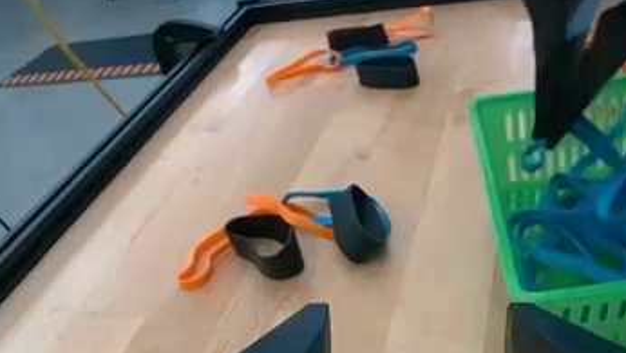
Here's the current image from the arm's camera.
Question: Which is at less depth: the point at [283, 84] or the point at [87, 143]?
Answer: The point at [283, 84].

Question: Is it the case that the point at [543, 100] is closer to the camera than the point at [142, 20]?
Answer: Yes.

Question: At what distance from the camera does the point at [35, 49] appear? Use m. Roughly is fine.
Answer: 3.9 m.

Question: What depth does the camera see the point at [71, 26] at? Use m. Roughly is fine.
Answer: 4.0 m.

